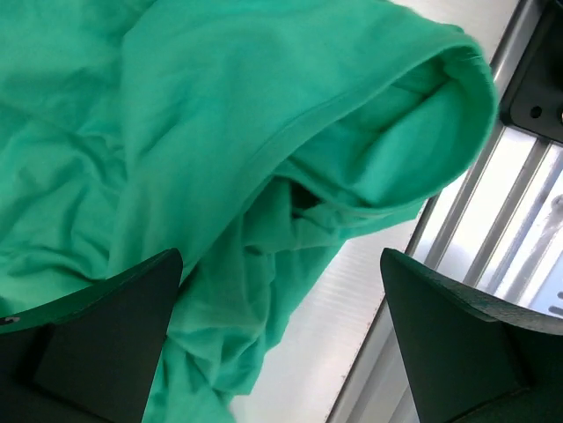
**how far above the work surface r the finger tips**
Approx. 2.5 inches

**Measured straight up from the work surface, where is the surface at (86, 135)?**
Approx. 0.7 inches

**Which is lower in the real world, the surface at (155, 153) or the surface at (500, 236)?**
The surface at (500, 236)

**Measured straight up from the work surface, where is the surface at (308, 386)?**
Approx. 0.0 inches

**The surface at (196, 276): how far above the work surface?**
Approx. 2.0 inches

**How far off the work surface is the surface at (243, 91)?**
Approx. 2.1 inches

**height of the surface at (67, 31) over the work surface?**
Approx. 1.3 inches

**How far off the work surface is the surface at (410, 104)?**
Approx. 1.6 inches

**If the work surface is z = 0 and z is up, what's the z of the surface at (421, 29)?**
Approx. 2.1 inches

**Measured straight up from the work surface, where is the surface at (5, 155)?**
Approx. 1.0 inches

